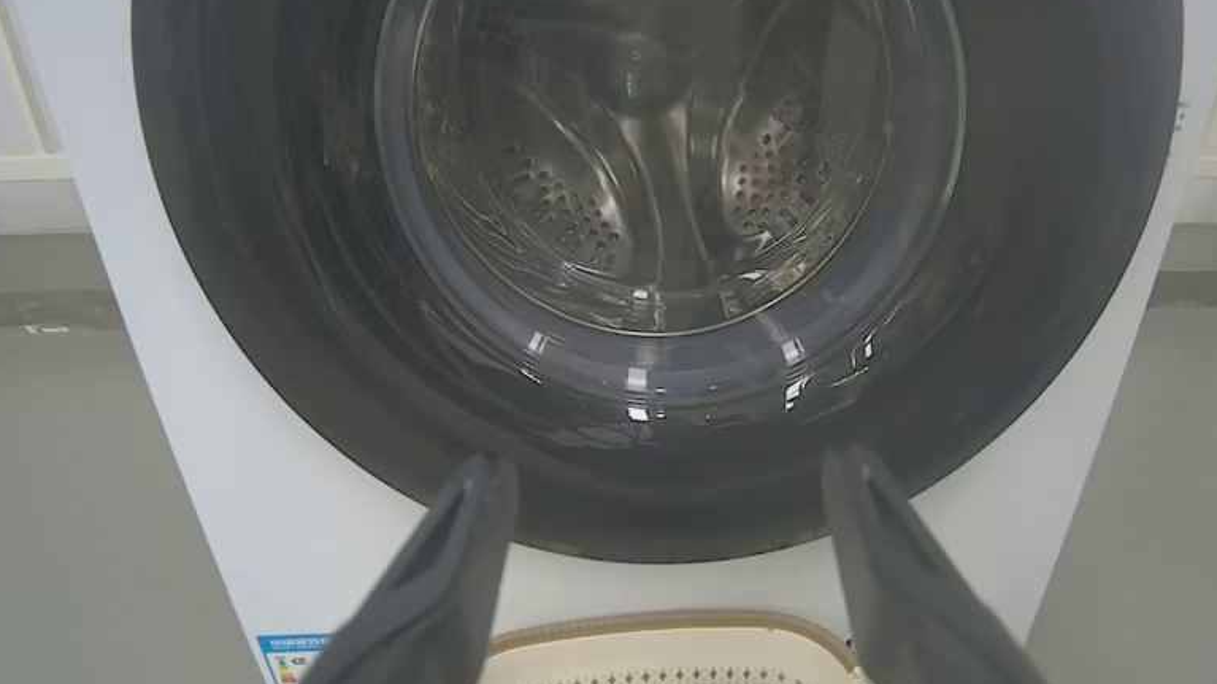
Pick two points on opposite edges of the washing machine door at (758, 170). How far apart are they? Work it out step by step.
Physical span ≈ 46.0 cm
Edges: (154, 170), (1162, 170)
Span in pixels = 1162 - 154 = 1008 px
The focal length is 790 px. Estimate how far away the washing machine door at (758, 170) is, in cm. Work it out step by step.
Depth = focal length * physical span / span in pixels = 790 * 46.0 / 1008 = 36.1 cm
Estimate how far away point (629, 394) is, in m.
0.468
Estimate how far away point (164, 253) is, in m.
0.385
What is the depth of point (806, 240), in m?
0.464
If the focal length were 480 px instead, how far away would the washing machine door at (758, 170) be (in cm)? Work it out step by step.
Depth = focal length * physical span / span in pixels = 480 * 46.0 / 1008 = 21.9 cm
